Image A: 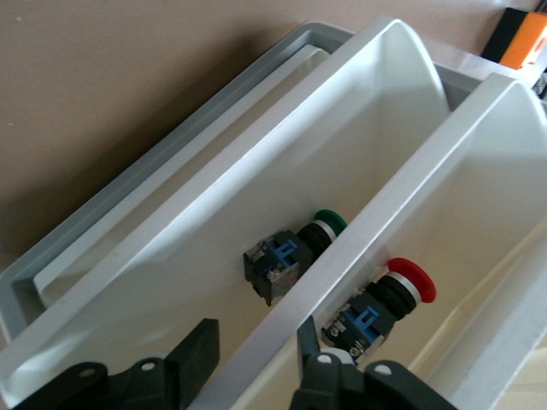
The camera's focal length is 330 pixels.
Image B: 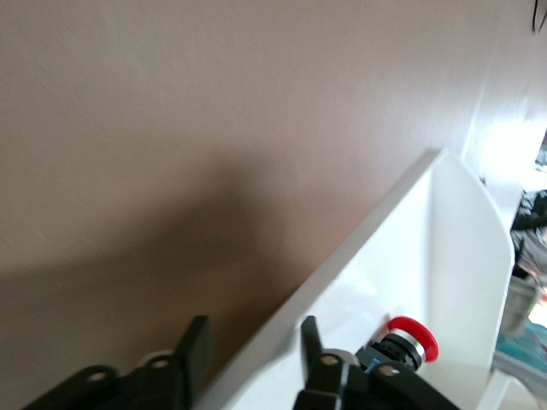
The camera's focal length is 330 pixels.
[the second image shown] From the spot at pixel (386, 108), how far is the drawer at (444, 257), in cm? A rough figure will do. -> 22
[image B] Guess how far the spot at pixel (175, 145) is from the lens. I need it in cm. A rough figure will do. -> 26
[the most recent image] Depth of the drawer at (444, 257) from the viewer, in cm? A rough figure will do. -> 32
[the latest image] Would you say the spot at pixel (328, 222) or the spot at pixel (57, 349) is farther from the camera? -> spot at pixel (328, 222)
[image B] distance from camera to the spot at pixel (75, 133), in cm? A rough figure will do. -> 21
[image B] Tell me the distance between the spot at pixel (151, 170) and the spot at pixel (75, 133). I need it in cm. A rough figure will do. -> 6
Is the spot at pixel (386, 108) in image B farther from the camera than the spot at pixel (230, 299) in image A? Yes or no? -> yes
